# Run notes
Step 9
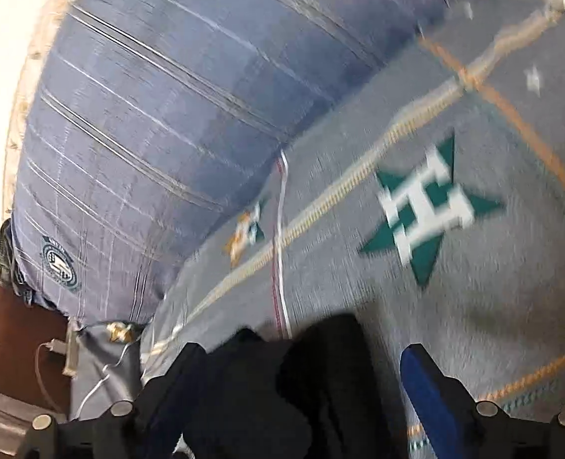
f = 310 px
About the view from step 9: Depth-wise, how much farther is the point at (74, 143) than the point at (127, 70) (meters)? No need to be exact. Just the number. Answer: 0.07
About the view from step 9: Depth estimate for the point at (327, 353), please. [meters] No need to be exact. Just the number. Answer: 0.18
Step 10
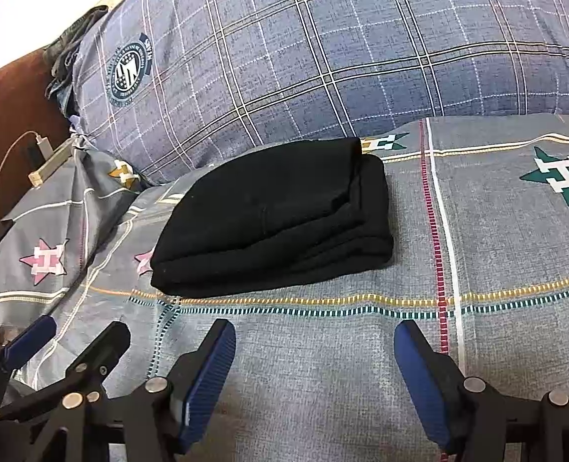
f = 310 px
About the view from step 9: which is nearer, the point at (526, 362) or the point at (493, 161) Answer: point at (526, 362)
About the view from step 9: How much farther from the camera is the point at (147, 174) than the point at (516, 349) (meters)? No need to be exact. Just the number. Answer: 0.33
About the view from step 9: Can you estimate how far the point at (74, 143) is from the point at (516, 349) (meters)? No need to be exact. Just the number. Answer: 0.60
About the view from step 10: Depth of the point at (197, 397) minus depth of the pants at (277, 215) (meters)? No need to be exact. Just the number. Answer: -0.14
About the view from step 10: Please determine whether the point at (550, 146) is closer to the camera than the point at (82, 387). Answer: nope
